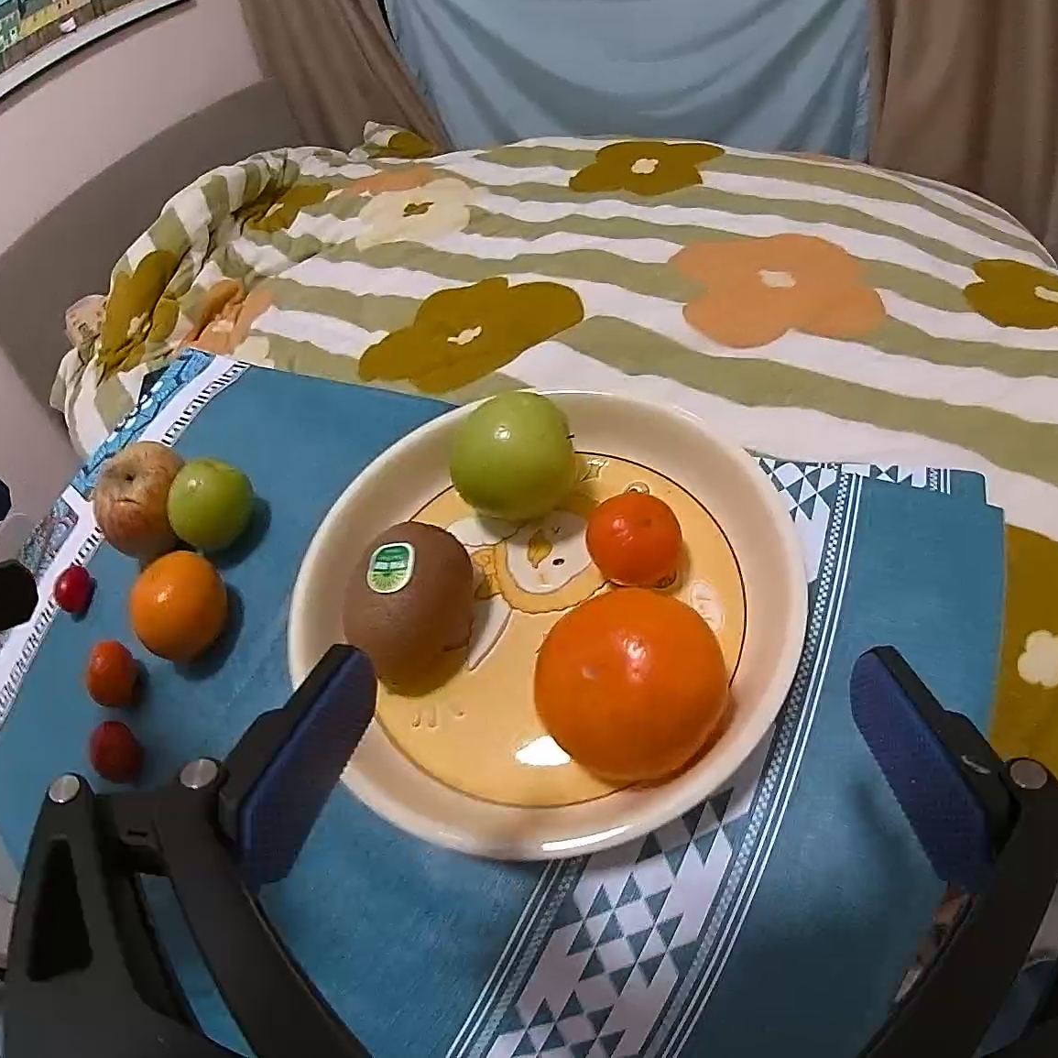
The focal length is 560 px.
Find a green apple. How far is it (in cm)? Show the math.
Pixel: (515, 468)
Edges: (496, 395), (525, 519)
Span in pixels = √((525 − 496)² + (519 − 395)²) = 127 px
Real span ≈ 5.4 cm
Depth = focal length × real span ÷ span in pixels = 560 × 5.4 ÷ 127 = 23.8 cm
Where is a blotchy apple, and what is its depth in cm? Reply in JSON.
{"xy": [133, 485], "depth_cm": 23.7}
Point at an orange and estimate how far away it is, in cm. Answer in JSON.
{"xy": [632, 696], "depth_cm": 15.0}
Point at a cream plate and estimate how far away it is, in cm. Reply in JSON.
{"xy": [744, 580], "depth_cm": 21.6}
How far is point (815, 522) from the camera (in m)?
0.235
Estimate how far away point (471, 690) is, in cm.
20.4
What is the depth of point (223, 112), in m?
1.017
